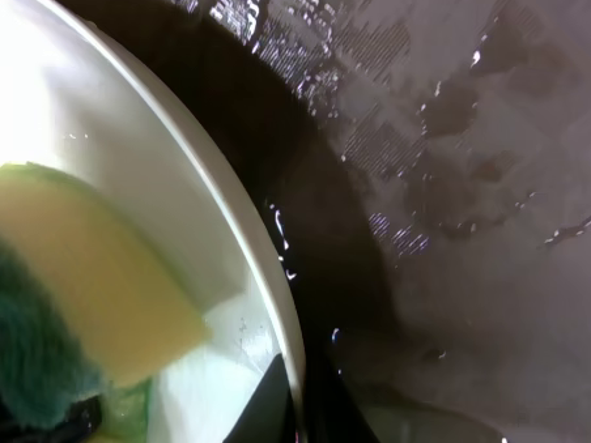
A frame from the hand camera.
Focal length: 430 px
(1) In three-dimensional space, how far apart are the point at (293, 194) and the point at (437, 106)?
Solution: Just about 3.2 cm.
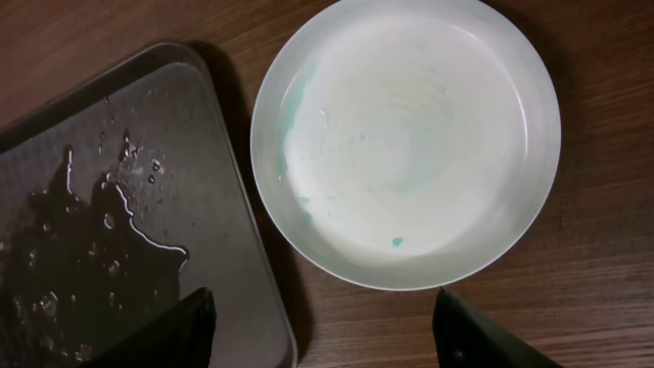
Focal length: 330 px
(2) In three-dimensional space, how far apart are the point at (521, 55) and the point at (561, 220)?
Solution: Just about 10.3 cm.
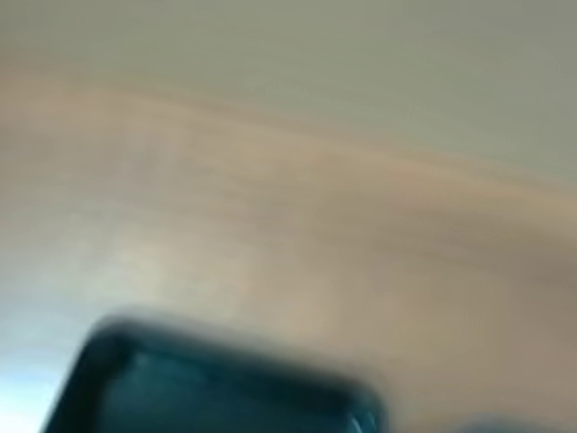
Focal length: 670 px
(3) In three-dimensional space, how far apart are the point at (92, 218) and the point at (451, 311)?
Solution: Just about 26.8 cm.
